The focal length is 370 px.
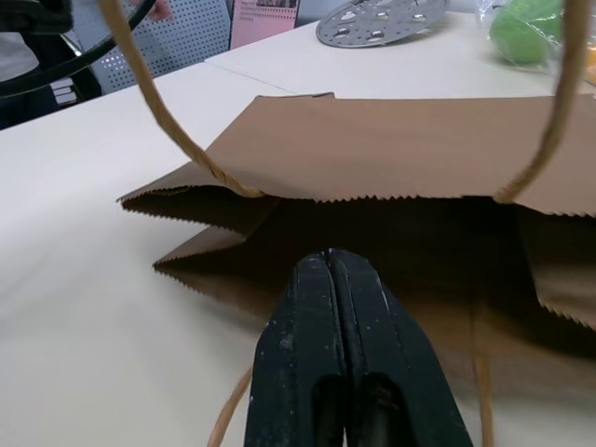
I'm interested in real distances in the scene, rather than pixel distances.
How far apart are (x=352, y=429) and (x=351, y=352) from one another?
0.01 m

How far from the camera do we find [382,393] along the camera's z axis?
58 millimetres

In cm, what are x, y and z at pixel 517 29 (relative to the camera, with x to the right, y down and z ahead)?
(22.7, -19.9, 36.8)

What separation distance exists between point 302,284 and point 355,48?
55.7cm

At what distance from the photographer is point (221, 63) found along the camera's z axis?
23.54 inches

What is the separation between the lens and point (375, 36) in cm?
55.1

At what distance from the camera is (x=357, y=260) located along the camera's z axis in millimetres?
82

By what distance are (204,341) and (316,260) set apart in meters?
0.12

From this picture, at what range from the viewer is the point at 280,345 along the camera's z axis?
0.06 m

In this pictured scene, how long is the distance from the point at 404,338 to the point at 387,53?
1.719 feet

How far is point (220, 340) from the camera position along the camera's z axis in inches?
7.15

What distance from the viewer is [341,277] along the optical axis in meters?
0.08

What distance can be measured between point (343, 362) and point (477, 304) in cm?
12.4

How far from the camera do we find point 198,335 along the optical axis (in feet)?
0.61

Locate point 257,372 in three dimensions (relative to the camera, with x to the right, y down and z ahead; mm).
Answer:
(-6, 24, 60)

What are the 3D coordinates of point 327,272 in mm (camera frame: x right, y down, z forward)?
(7, 10, 79)

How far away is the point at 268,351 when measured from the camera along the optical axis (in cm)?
6.3
